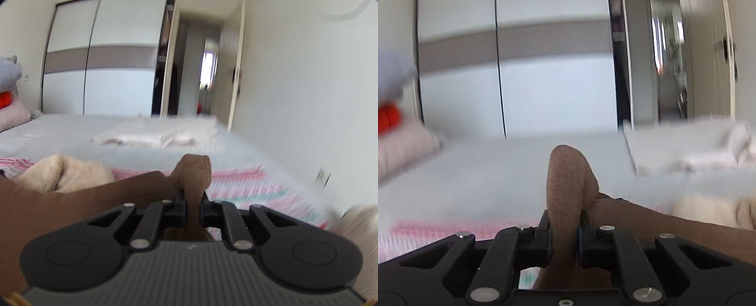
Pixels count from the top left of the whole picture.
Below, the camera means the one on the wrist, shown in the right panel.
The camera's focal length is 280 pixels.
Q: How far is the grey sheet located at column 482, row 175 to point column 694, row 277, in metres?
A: That's roughly 0.756 m.
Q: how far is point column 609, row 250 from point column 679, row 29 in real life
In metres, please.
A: I get 4.165 m.
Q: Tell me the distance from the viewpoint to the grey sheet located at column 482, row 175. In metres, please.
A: The grey sheet located at column 482, row 175 sits about 0.768 m away.
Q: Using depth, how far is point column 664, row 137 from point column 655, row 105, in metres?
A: They're about 2.906 m apart.
